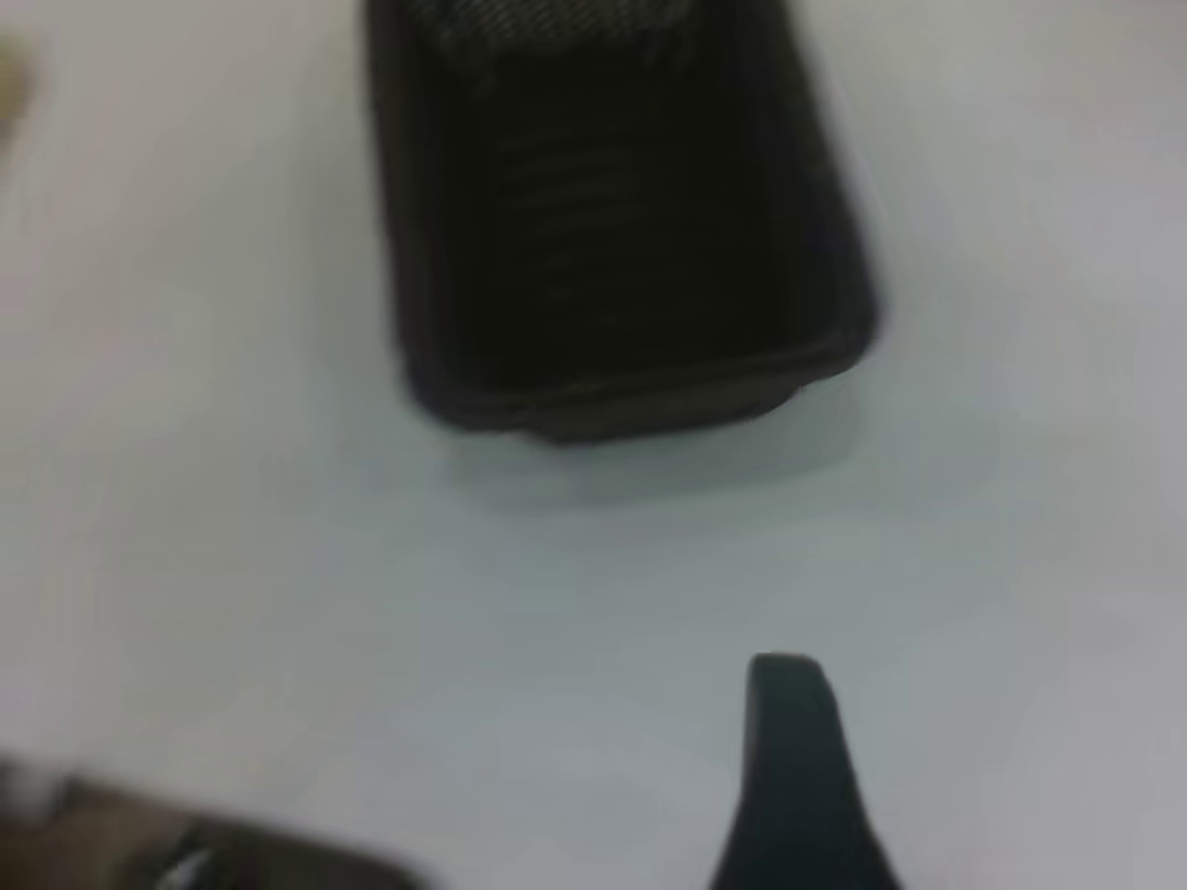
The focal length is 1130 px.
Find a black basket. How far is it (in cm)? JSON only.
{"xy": [612, 223], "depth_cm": 58.8}
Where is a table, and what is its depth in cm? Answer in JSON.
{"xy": [557, 612], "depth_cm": 50.5}
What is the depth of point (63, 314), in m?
0.595
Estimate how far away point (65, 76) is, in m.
0.666
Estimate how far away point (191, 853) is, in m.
0.474
